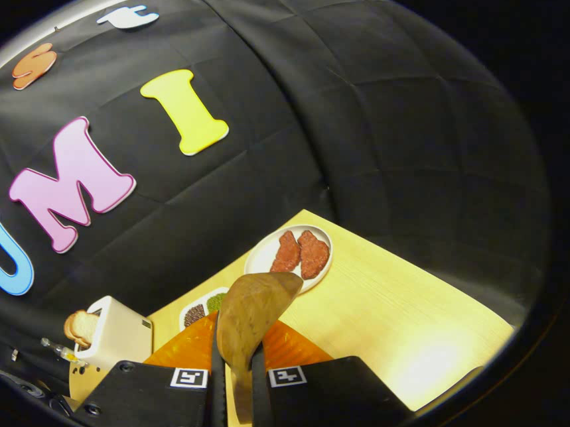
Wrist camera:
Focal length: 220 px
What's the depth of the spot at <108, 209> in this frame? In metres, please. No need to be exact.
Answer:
0.43m
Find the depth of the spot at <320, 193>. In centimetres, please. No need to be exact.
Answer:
89cm
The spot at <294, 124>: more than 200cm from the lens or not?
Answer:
no
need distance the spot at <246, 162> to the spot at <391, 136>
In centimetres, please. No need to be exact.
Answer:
51cm
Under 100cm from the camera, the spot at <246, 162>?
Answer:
yes
